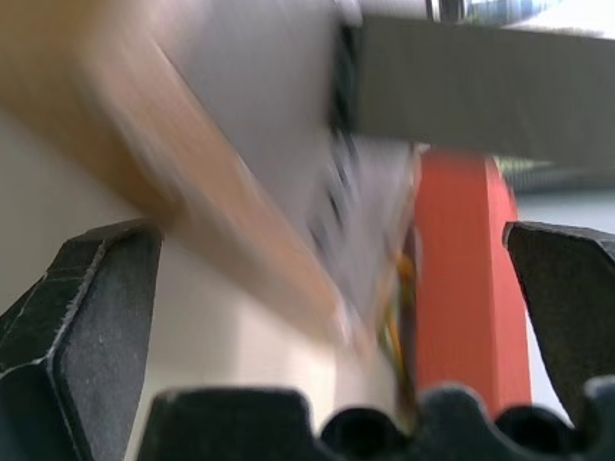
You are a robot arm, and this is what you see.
Which sits closer to the camera, the spot at <581, 354> or the spot at <432, 398>, in this frame? The spot at <432, 398>, I think.
How far does the spot at <432, 398> sit from the spot at <471, 88>? Estimated: 85 millimeters.
I'd like the distance from the camera to the spot at <139, 309>. Roughly 87 millimeters.
Which is the more distant of the spot at <528, 132> and the spot at <582, 314>? Looks like the spot at <528, 132>.
